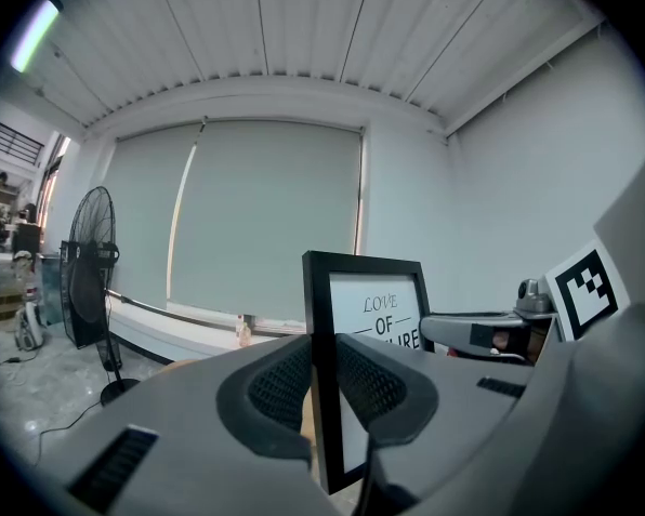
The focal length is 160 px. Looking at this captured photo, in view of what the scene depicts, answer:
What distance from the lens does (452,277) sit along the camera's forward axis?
159.2 centimetres

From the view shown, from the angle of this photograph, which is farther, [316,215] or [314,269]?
[316,215]

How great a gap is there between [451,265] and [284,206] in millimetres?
1984

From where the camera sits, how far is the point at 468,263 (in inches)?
59.93

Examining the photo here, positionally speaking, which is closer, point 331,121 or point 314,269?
point 314,269

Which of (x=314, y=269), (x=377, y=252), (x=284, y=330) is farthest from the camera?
(x=284, y=330)

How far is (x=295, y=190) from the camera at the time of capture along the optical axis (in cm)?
163.3

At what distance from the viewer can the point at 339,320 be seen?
13.0 centimetres

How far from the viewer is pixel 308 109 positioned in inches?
59.44

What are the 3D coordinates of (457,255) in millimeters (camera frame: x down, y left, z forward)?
(-19, -1588, 1609)

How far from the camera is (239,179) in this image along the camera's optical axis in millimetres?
1569

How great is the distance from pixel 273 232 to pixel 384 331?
1.60m

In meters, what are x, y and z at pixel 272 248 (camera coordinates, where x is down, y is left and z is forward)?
(-0.097, 0.506, 1.602)

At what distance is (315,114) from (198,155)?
149.9cm

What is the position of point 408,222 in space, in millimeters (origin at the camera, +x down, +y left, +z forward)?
(-364, -880, 1538)

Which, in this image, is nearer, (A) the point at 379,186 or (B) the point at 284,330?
(A) the point at 379,186

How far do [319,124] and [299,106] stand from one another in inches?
13.04

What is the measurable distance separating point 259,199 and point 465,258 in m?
2.42

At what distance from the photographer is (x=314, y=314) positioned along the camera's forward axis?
12.3 cm

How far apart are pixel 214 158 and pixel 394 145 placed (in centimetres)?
209.1

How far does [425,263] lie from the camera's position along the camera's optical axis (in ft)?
5.08

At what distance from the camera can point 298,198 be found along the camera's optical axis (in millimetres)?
1634

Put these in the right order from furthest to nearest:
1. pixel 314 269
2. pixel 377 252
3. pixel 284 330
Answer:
pixel 284 330, pixel 377 252, pixel 314 269
